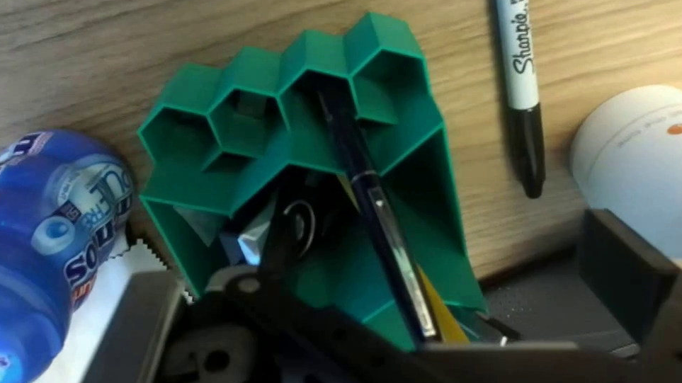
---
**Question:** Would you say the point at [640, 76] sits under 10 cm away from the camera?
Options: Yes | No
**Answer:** No

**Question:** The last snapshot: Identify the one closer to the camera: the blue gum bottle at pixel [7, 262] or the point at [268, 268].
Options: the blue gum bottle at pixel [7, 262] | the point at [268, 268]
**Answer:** the point at [268, 268]

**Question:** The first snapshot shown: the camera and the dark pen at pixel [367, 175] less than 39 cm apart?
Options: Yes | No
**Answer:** Yes

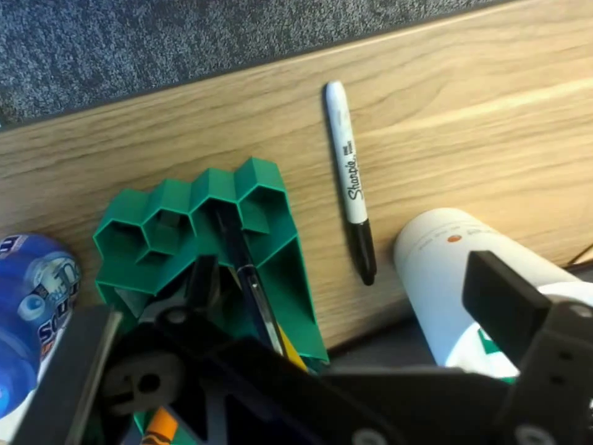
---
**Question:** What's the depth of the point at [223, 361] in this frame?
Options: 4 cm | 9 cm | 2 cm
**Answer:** 9 cm

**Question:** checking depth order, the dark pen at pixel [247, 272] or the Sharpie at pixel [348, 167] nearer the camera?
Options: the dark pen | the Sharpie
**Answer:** the dark pen

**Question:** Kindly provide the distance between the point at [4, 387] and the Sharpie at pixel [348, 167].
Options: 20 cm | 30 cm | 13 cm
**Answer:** 20 cm

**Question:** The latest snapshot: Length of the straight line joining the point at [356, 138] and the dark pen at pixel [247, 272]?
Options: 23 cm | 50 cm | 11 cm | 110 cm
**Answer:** 11 cm

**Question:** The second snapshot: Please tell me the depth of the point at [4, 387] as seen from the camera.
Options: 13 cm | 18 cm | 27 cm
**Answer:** 18 cm

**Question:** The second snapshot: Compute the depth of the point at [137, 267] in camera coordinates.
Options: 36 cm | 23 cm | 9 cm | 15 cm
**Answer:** 23 cm

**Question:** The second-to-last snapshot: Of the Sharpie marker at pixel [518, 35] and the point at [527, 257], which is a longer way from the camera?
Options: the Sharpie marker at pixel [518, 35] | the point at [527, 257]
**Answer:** the point at [527, 257]

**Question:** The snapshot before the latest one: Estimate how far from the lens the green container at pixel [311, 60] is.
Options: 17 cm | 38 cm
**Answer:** 17 cm

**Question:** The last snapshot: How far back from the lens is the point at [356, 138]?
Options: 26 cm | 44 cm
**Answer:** 26 cm

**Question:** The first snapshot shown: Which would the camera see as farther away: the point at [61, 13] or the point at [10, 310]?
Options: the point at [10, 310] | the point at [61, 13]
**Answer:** the point at [61, 13]

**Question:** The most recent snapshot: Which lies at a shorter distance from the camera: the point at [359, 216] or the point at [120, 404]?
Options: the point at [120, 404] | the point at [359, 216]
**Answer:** the point at [120, 404]

